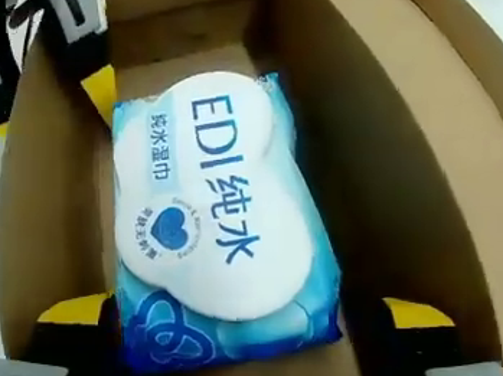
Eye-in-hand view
Query: How wide do my fingers need to spread to hold the wet-wipe pack @ 221,225?
1) 5 inches
2) 3 inches
Result: 2
Query: how far away is the wet-wipe pack @ 221,225 from the camera in this shot
1) 4 inches
2) 3 inches
3) 7 inches
4) 2 inches
Result: 1
Query: Compute the depth of the open shoe box @ 444,146 in camera coordinates.
1) 4 inches
2) 8 inches
Result: 1
